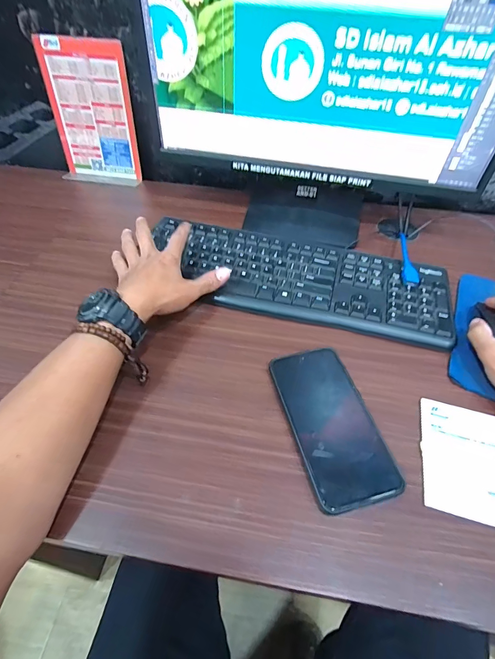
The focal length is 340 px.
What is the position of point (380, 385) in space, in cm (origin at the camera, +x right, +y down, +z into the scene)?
(14.8, 6.2, 38.0)

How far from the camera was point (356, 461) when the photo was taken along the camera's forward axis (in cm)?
30.8

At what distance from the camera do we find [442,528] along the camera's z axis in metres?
0.287

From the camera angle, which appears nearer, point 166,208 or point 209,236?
point 209,236

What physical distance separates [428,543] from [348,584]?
76 millimetres

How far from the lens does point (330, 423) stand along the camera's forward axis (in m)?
0.331

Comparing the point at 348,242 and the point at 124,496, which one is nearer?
the point at 124,496

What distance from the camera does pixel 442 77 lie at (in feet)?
1.357

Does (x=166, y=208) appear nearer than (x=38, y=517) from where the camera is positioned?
No

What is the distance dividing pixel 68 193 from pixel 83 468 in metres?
0.604

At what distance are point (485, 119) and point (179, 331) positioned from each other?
47.2 cm

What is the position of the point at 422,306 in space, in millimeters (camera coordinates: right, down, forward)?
(222, -30, 431)

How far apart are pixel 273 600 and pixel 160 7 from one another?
116.8 cm

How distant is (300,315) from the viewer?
0.431m

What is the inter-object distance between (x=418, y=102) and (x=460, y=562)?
508mm

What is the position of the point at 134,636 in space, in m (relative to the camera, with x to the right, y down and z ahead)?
(-0.145, 0.393, 0.434)

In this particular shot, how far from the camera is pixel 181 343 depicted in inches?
15.88

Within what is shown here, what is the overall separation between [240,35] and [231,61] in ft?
0.098

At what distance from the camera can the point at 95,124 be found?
0.620 meters

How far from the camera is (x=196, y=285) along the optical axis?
40.8cm

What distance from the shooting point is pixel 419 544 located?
0.279 metres

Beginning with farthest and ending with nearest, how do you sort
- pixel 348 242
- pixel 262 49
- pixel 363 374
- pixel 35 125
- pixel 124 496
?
pixel 35 125
pixel 348 242
pixel 262 49
pixel 363 374
pixel 124 496

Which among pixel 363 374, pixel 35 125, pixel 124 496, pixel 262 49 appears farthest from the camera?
pixel 35 125
